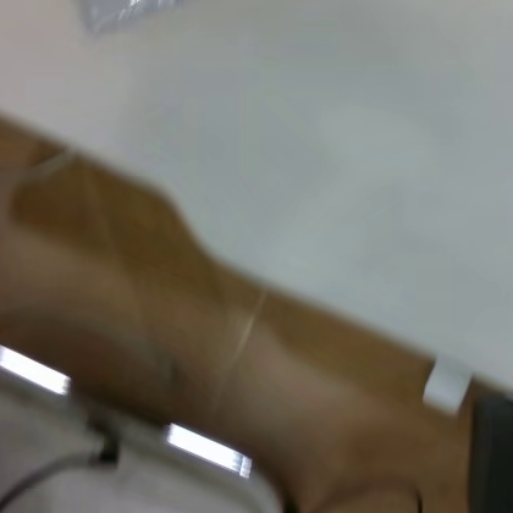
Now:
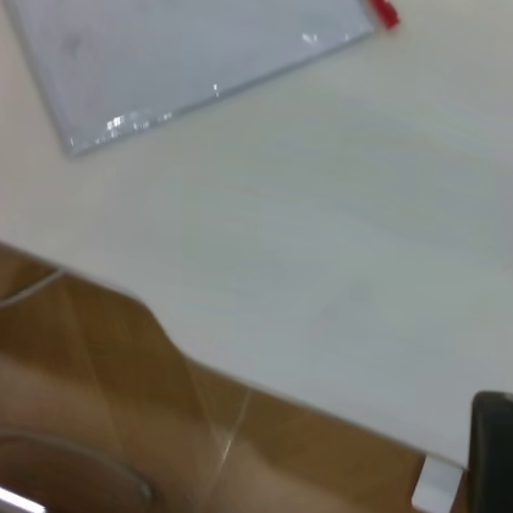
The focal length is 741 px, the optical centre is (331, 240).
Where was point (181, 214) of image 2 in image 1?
[210, 101]
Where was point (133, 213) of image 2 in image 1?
[159, 97]
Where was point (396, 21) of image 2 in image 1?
out of view
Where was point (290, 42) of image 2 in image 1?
out of view
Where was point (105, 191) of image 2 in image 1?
[129, 71]
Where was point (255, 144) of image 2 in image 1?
[292, 27]
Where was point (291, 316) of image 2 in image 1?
[323, 218]
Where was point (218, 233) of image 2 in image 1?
[248, 125]
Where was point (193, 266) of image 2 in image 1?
[222, 159]
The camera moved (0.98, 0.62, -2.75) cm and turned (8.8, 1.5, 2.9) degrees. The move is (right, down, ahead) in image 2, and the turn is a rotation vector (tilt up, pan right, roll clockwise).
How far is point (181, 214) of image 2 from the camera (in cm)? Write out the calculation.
Match in image 1: (210, 101)
Lens distortion: small
With the camera's turn undone = (210, 101) rotated by (-8.8, -1.5, -2.9) degrees = (188, 223)
Disparity in y = 223 - 214 = 9 px, too small to triangulate
Depth ≈ 47.2 cm
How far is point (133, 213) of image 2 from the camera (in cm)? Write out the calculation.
Match in image 1: (159, 97)
Lens distortion: small
With the camera's turn undone = (159, 97) rotated by (-8.8, -1.5, -2.9) degrees = (137, 221)
Disparity in y = 221 - 213 = 8 px, too small to triangulate
Depth ≈ 47.1 cm
